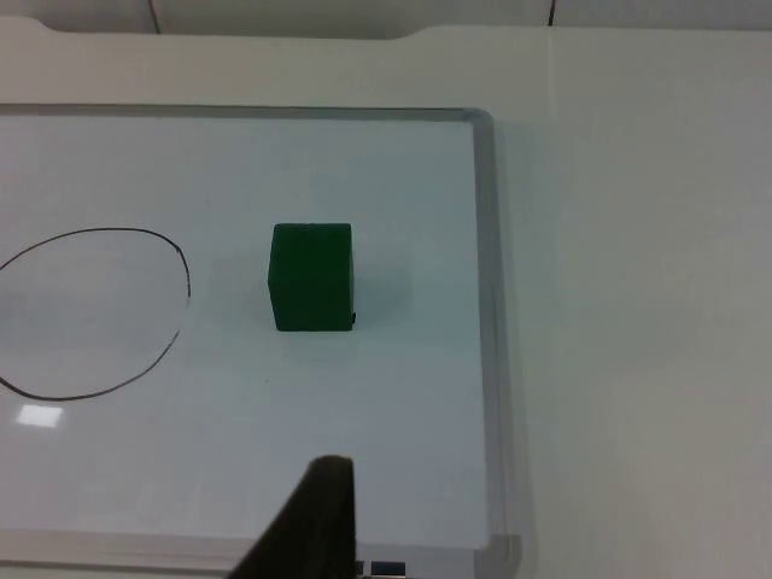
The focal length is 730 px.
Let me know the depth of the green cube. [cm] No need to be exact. Around 43 centimetres.
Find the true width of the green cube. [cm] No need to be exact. Around 5 centimetres.
